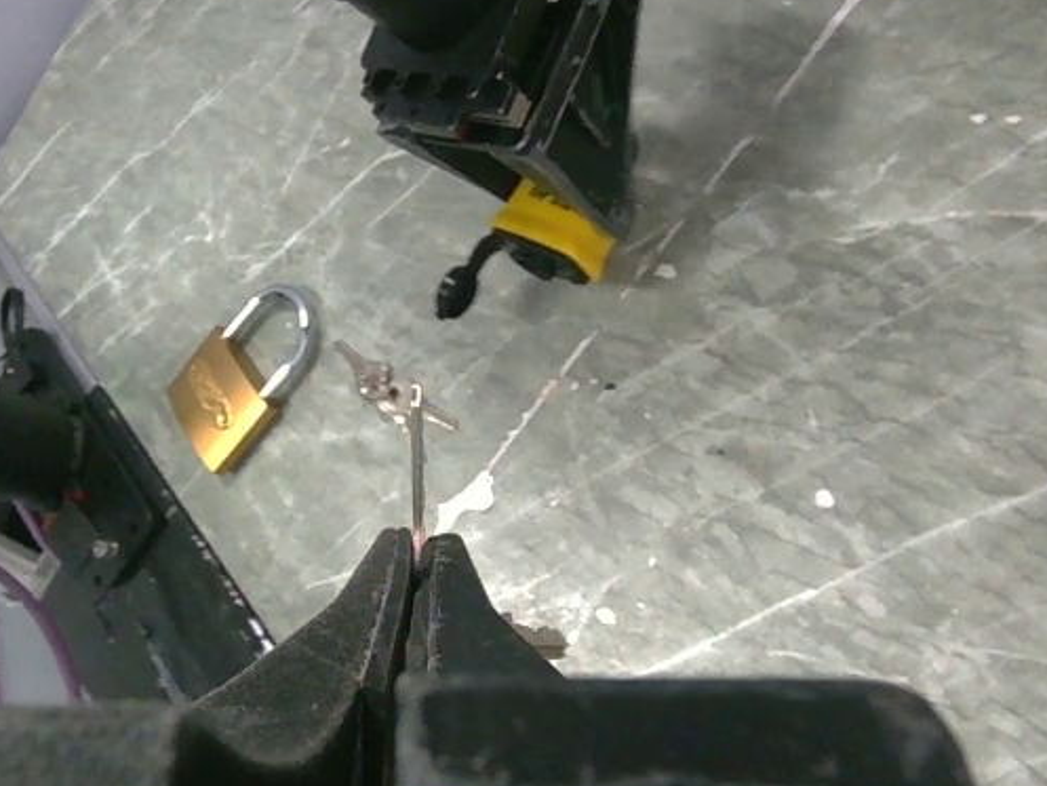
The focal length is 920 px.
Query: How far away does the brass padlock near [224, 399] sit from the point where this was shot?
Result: about 48.8 cm
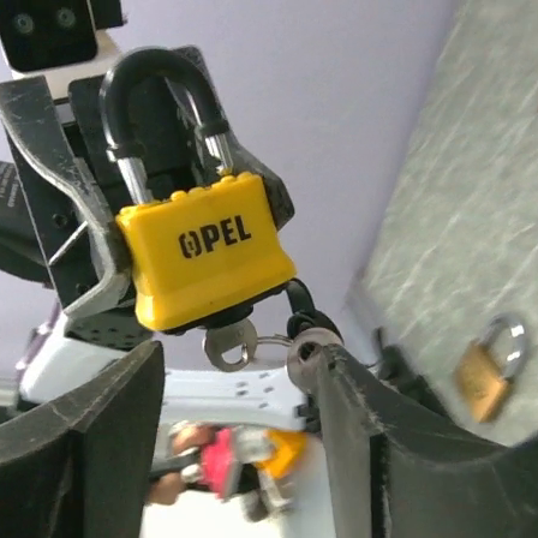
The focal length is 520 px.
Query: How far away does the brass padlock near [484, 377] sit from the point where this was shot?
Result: about 49.2 cm
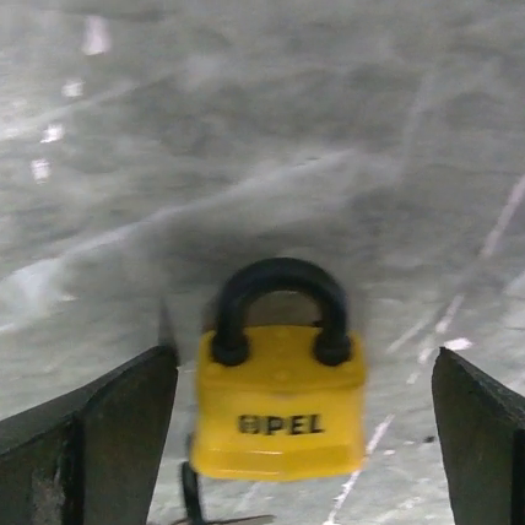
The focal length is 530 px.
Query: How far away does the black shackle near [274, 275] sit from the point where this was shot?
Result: about 13.5 cm
